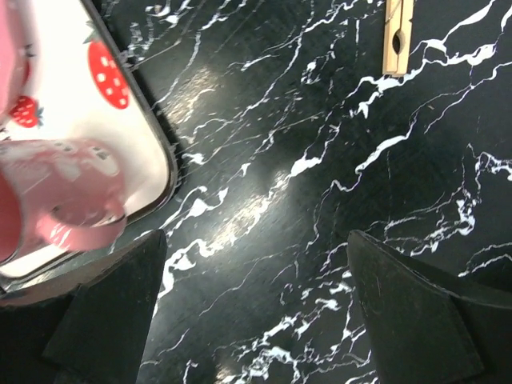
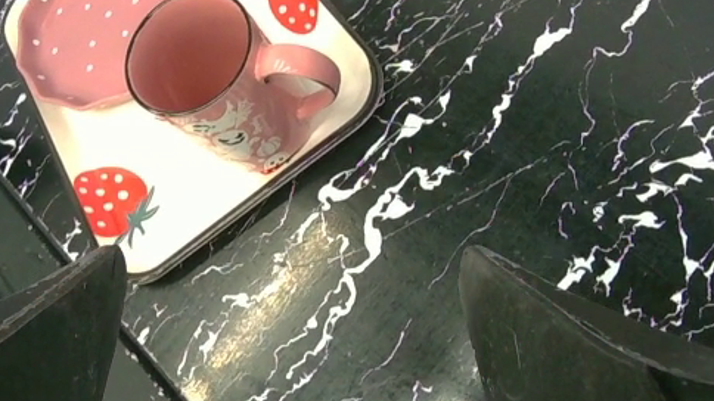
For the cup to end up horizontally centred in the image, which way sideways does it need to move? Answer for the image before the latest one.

right

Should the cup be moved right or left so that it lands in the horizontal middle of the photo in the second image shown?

right

